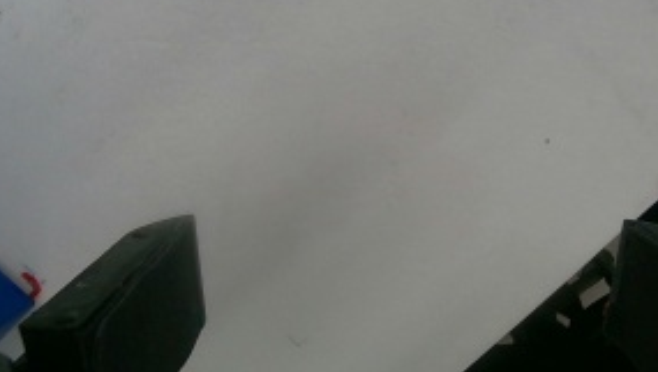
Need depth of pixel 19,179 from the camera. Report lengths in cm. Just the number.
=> 18.8
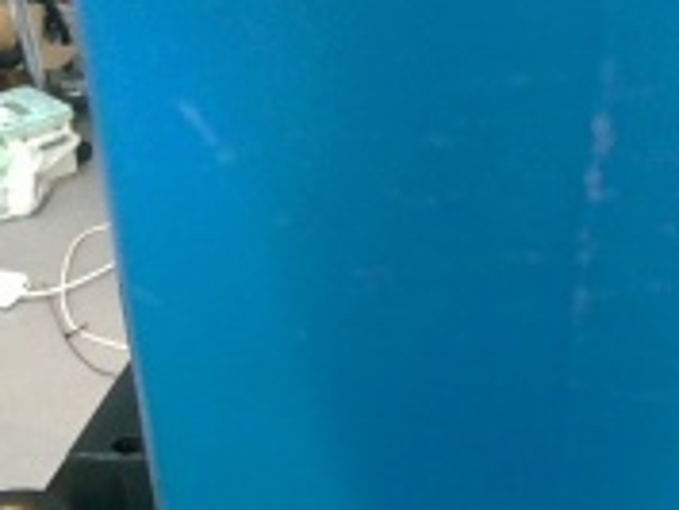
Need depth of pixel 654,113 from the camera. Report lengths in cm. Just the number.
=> 4.2
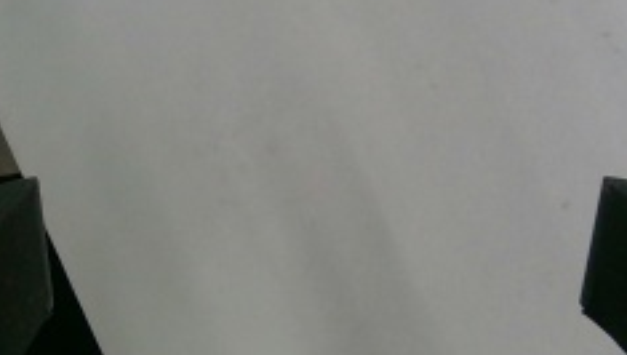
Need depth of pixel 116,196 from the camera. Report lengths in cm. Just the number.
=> 19.8
